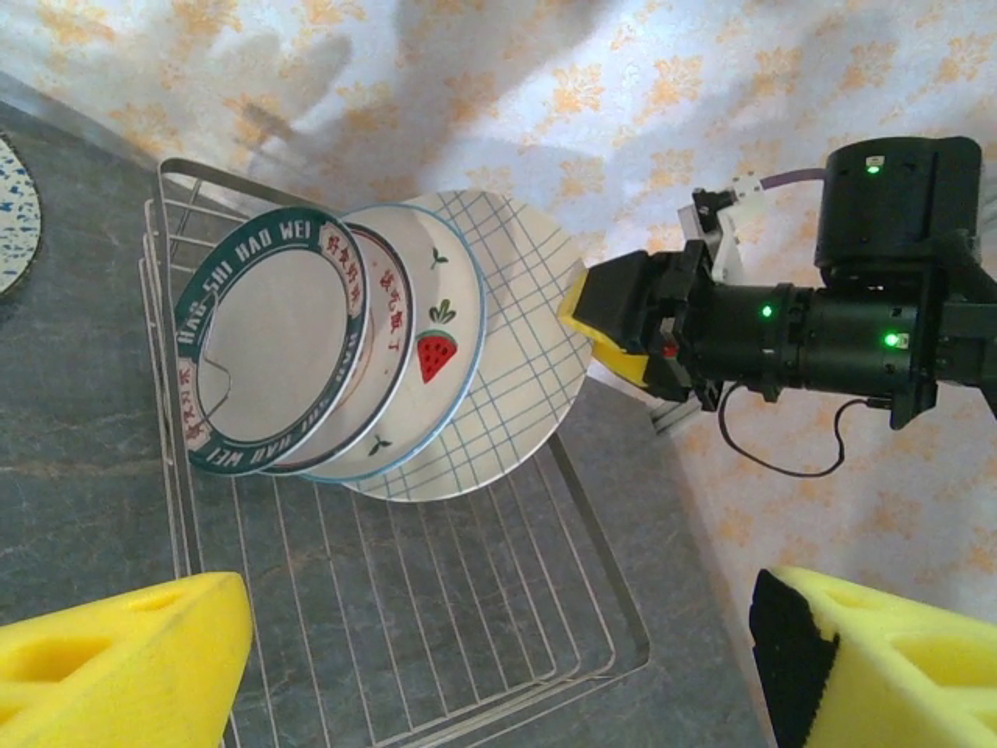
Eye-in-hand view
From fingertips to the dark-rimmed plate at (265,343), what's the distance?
34.4 cm

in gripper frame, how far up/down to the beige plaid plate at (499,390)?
down 12.7 cm

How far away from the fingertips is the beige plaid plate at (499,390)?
34.3 cm

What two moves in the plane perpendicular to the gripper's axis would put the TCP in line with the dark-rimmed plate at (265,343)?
left 15.3 cm, down 8.3 cm

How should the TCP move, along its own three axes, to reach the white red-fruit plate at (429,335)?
left 4.8 cm, down 8.5 cm, forward 31.7 cm

